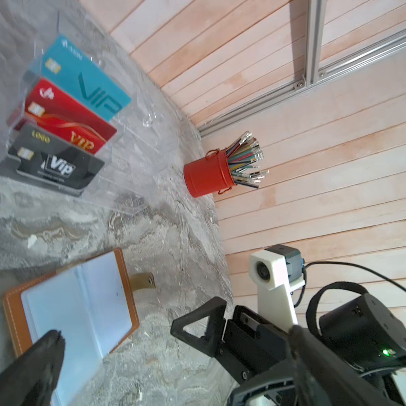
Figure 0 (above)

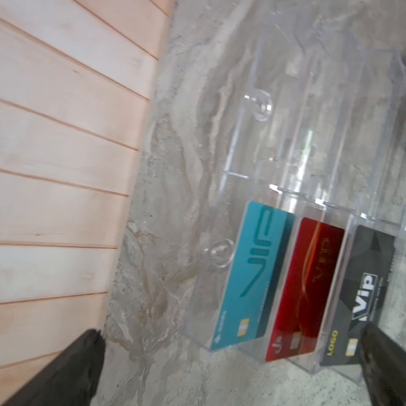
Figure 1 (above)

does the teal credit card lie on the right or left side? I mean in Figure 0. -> left
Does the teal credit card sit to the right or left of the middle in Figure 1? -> right
